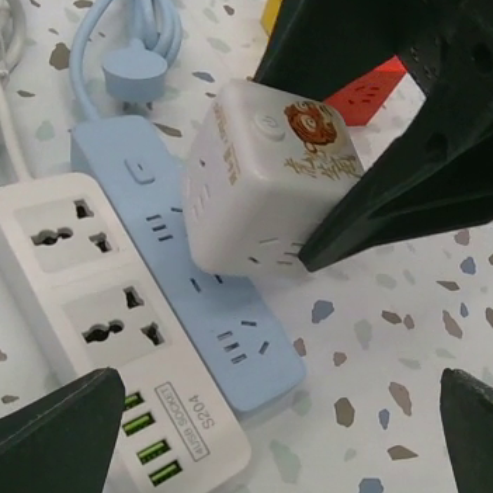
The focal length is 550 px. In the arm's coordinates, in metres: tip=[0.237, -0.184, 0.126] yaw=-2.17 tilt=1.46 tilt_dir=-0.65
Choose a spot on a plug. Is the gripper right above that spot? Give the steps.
Plug: pixel (134, 68)
Where the gripper would land: (201, 469)
Error right in the picture ≈ -0.065 m
Error up in the picture ≈ 0.212 m
Picture right, in the arm's axes = (cos(yaw), sin(yaw)) = (cos(-2.17), sin(-2.17)) = (-0.564, -0.826)
Picture up, in the arm's axes = (-sin(yaw), cos(yaw)) = (0.826, -0.564)
Move = error right × picture right + error up × picture up = -0.065 × (-0.564, -0.826) + 0.212 × (0.826, -0.564) = (0.212, -0.066) m
Goal = tip + move = (0.237, -0.184) + (0.212, -0.066) = (0.449, -0.250) m
Length of the move = √(0.212² + (-0.066)²) = 0.222 m
Lined up (within 0.02 m)? 0.222 ≥ 0.02, so no
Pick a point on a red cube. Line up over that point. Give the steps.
Red cube: pixel (358, 101)
Where the gripper would land: (201, 469)
Error right in the picture ≈ 0.086 m
Error up in the picture ≈ 0.273 m
Picture right, in the arm's axes = (cos(yaw), sin(yaw)) = (cos(-2.17), sin(-2.17)) = (-0.564, -0.826)
Picture up, in the arm's axes = (-sin(yaw), cos(yaw)) = (0.826, -0.564)
Move = error right × picture right + error up × picture up = 0.086 × (-0.564, -0.826) + 0.273 × (0.826, -0.564) = (0.177, -0.225) m
Goal = tip + move = (0.237, -0.184) + (0.177, -0.225) = (0.414, -0.409) m
Length of the move = √(0.177² + (-0.225)²) = 0.286 m
Lined up to begin with (within 0.02 m)? 0.286 ≥ 0.02, so no
